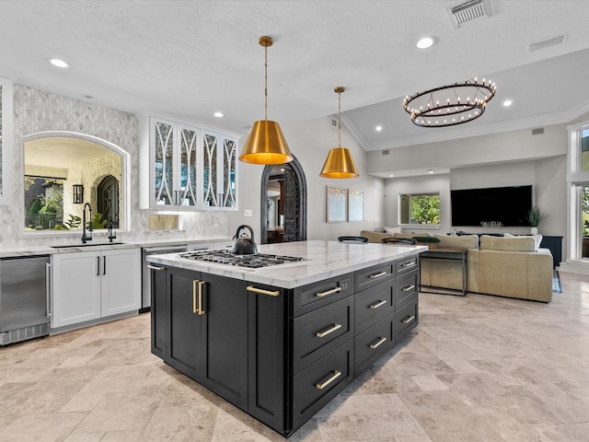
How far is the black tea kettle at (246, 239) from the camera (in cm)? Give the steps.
Opposite edges: (244, 224), (244, 254)
True size ~ 23.5 cm
Size in the image = 254 - 224 = 30 px
Focal length ~ 310 px
Depth = focal length * true size / size in the image = 310 * 23.5 / 30 = 242.8 cm
